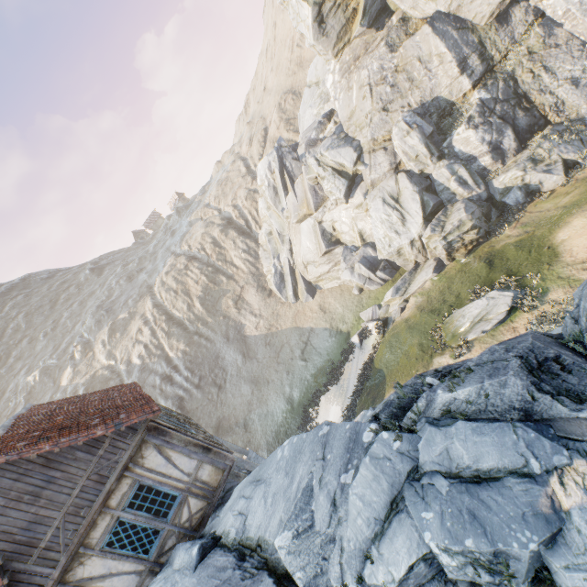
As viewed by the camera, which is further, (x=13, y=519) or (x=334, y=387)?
(x=334, y=387)

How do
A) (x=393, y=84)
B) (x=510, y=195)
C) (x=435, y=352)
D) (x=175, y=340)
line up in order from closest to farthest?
1. (x=435, y=352)
2. (x=510, y=195)
3. (x=393, y=84)
4. (x=175, y=340)

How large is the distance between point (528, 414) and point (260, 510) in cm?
614

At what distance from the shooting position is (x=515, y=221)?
16.7 m

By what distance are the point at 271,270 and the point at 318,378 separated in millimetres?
15400

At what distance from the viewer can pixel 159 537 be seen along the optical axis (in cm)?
799

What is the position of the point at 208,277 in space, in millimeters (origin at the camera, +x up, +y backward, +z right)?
(2293, -41938, -12123)

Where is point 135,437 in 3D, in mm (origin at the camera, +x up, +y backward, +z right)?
(-3846, -7863, -4239)

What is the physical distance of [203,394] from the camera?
31750 millimetres

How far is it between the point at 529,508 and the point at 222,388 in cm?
3053

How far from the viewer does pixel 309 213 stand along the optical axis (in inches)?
1152

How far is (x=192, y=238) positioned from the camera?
169 feet

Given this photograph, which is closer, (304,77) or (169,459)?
(169,459)

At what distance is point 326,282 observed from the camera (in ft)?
95.0

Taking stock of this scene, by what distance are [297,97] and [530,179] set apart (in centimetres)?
3680

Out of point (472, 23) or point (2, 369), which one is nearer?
point (472, 23)

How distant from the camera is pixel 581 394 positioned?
13.3ft

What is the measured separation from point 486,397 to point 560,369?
3.73ft

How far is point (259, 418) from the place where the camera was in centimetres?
2634

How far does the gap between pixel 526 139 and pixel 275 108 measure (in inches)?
1559

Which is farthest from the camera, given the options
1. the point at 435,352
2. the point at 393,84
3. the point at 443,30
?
the point at 393,84

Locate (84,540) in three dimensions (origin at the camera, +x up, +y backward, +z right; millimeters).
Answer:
(-6037, -7168, -5096)

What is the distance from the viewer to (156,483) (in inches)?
319
